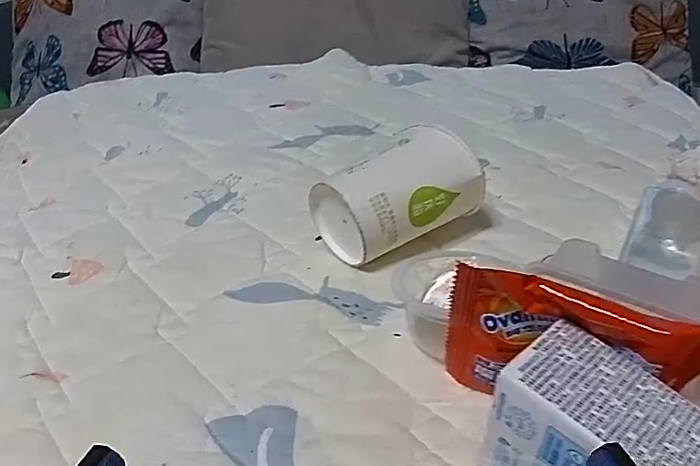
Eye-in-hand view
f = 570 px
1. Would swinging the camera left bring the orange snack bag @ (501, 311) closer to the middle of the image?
no
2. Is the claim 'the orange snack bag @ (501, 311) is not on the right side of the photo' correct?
no
